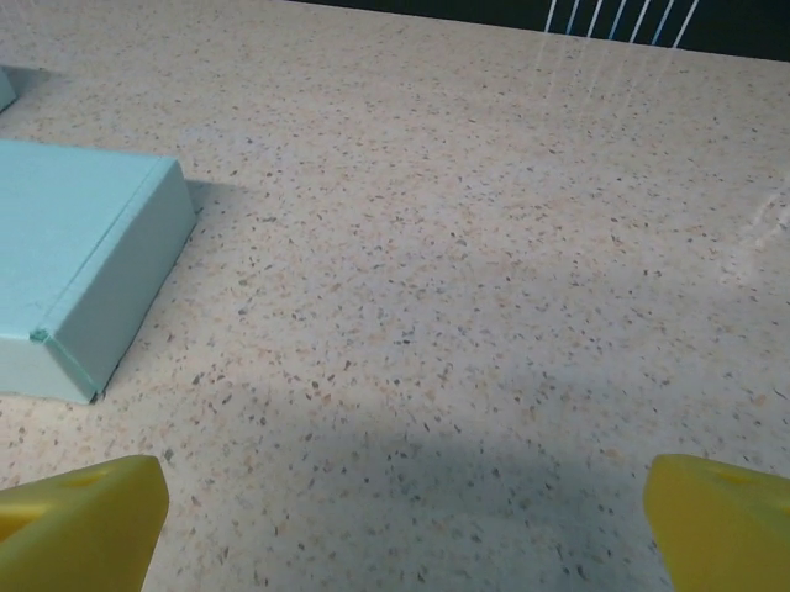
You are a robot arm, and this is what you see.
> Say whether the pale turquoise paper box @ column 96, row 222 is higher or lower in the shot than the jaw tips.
Higher
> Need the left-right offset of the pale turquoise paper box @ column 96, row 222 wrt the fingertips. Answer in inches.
left by 4.8
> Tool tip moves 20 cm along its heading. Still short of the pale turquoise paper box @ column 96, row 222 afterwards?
Nope
